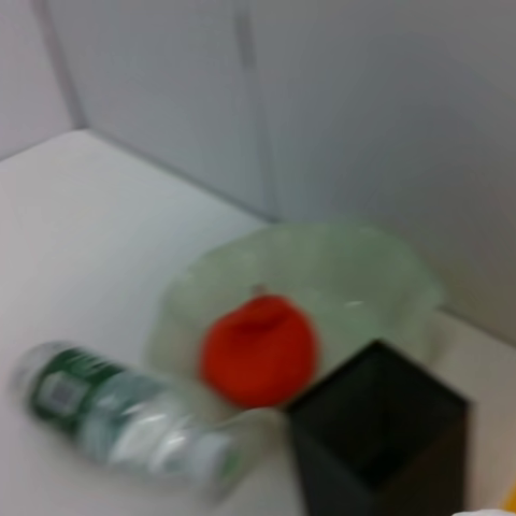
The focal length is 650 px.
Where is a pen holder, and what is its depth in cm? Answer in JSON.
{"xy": [380, 429], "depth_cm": 41.2}
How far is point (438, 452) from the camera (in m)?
0.332
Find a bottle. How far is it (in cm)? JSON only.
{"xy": [123, 414], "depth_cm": 42.2}
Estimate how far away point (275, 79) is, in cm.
54.5
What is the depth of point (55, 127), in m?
0.878
